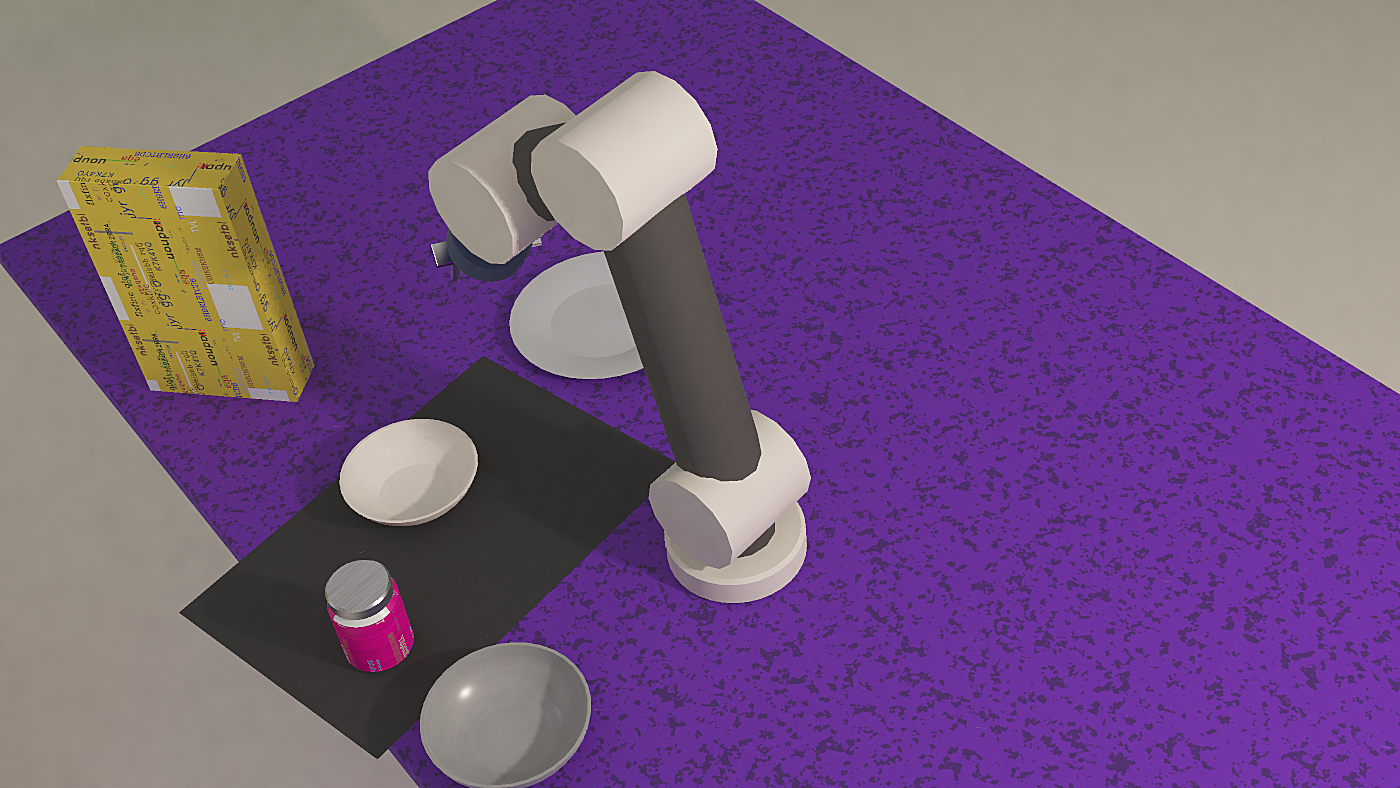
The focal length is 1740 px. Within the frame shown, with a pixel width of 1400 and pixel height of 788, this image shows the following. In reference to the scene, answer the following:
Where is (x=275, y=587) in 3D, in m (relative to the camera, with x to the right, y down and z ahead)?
(-0.412, 0.188, 1.692)

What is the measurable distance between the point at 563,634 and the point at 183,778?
121.1 centimetres

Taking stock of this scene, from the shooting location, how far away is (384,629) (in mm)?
1569

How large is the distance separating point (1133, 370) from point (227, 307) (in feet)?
3.056

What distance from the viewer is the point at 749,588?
1.611 meters

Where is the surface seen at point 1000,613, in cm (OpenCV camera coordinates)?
(27.5, 20.1, 159.4)

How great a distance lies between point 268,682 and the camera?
2698 millimetres

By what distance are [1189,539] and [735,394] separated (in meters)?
0.463

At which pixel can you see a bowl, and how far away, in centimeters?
(409, 472), 177.8 centimeters

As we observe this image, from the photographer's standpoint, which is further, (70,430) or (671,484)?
(70,430)

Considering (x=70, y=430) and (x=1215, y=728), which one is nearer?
(x=1215, y=728)

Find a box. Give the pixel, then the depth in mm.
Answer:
(189, 270), 1752 mm

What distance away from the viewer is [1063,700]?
152.3cm

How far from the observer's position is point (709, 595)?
5.330 ft

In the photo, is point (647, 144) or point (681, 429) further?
point (681, 429)

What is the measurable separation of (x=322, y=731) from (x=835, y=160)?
3.955ft

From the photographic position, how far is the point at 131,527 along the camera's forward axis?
2951mm

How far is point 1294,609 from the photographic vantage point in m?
1.568

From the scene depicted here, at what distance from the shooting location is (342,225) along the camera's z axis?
2075 millimetres
